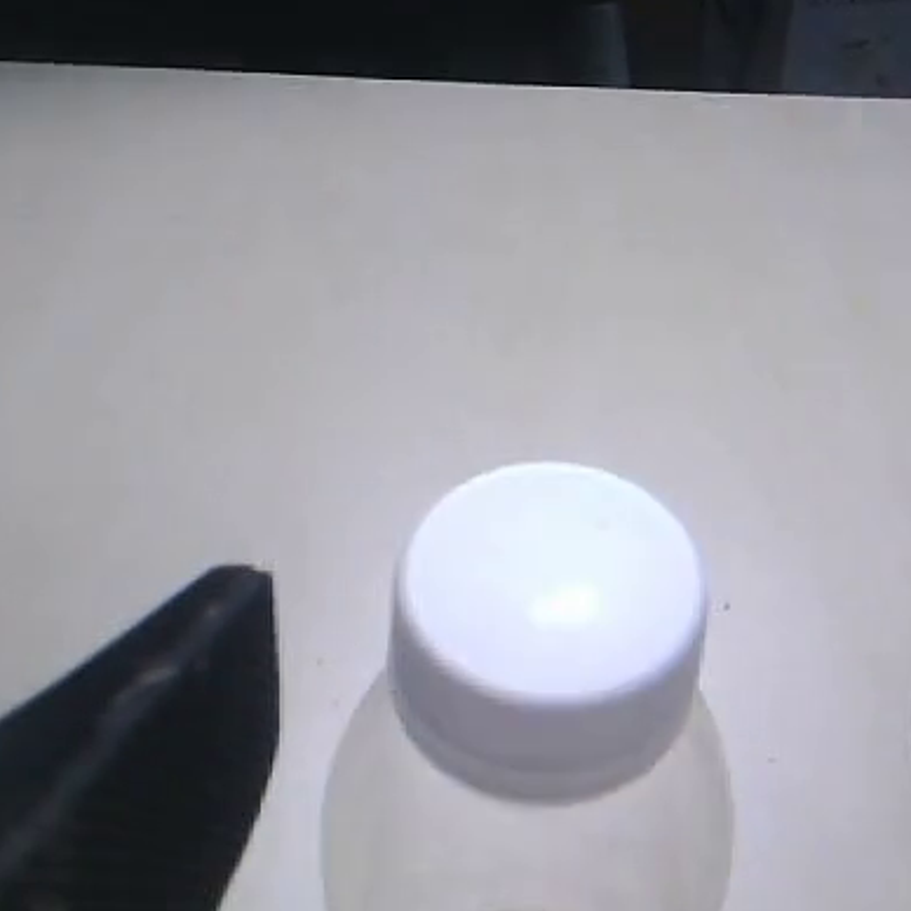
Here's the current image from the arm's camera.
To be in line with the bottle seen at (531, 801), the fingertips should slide 9 millimetres to the left.
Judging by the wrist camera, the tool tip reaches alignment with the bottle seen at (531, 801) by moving down.
